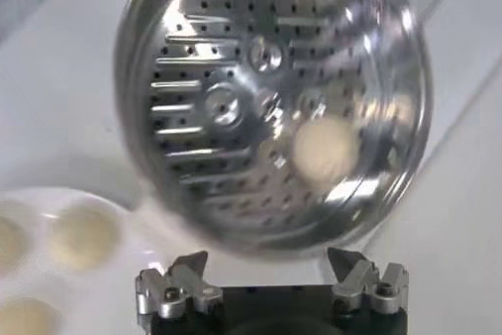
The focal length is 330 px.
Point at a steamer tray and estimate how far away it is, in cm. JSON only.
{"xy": [268, 118], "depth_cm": 35.0}
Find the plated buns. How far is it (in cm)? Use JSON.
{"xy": [83, 238], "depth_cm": 43.6}
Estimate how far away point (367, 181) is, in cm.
35.2
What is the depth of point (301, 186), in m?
0.364
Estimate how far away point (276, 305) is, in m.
0.150
